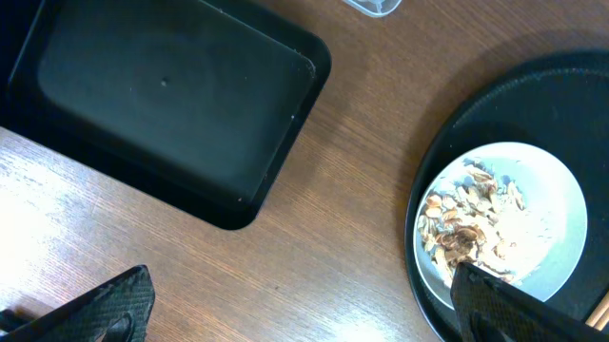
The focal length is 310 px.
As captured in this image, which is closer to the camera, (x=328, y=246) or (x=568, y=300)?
(x=328, y=246)

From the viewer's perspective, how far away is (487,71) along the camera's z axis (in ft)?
1.04

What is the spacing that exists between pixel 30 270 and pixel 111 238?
0.09 meters

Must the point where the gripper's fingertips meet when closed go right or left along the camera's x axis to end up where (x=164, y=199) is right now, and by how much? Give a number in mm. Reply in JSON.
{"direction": "left", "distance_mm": 127}

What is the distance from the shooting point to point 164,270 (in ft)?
1.04

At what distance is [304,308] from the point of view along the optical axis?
13.07 inches

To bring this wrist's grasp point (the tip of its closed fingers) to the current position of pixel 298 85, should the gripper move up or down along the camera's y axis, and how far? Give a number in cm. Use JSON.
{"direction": "up", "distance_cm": 11.8}

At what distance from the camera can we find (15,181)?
0.966ft

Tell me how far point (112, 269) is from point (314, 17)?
322 millimetres

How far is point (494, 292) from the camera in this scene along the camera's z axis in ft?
0.25

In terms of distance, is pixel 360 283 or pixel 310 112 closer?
pixel 310 112

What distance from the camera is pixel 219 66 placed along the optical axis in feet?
0.96

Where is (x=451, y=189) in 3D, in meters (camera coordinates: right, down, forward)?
(0.150, 0.018, 0.318)

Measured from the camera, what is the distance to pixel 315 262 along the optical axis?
32.7 cm

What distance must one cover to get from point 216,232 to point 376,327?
0.20 m

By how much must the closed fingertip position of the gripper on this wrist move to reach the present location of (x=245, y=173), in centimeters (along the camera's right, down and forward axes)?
(-6.0, -3.3, 21.3)

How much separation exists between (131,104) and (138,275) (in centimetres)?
25.4

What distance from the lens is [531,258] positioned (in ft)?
1.10

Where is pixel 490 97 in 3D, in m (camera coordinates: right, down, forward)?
(0.189, -0.077, 0.315)

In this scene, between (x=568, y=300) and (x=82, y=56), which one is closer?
(x=82, y=56)

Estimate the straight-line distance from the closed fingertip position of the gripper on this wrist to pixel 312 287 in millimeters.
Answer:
251

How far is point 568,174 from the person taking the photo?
31.1cm

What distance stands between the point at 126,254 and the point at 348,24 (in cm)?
32.0

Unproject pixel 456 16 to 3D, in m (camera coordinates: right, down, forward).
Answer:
(0.151, -0.157, 0.308)

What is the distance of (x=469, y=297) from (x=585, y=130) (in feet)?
1.19
